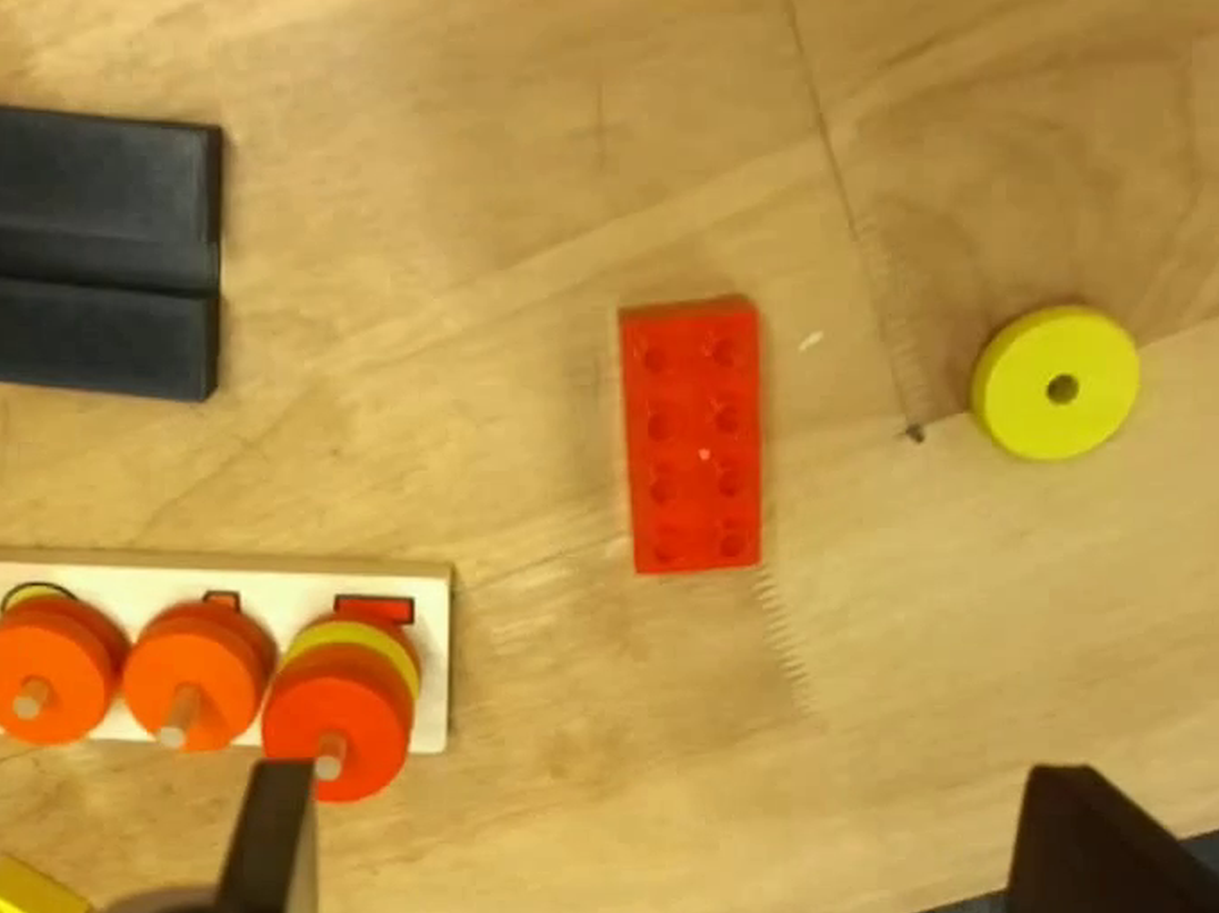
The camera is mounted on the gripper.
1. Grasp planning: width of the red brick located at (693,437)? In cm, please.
3.2cm
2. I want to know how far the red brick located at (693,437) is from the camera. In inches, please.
12.3in
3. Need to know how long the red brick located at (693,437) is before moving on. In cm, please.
6.5cm
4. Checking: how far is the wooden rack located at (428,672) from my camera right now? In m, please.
0.352m
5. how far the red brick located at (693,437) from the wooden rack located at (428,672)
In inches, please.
3.7in
